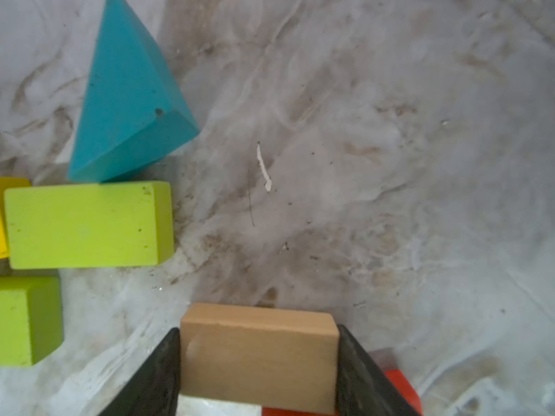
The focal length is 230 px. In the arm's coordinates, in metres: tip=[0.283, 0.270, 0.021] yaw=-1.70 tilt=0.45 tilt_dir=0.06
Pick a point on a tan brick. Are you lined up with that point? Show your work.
Tan brick: at (258, 360)
Going straight down, the gripper lands at: (259, 339)
Offset right in the image ≈ 0.001 m
Offset up in the image ≈ -0.001 m
Image right, in the arm's axes = (cos(yaw), sin(yaw)) = (cos(-1.70), sin(-1.70)) = (-0.129, -0.992)
Image up, in the arm's axes = (-sin(yaw), cos(yaw)) = (0.992, -0.129)
Move = offset right · image right + offset up · image up = 0.001 · (-0.129, -0.992) + (-0.001) · (0.992, -0.129) = (-0.001, -0.001) m
Target = tip + move = (0.283, 0.270) + (-0.001, -0.001) = (0.282, 0.269) m
Distance to move = √((-0.001)² + (-0.001)²) = 0.001 m
Lined up (within 0.02 m)? 0.001 < 0.02, so yes
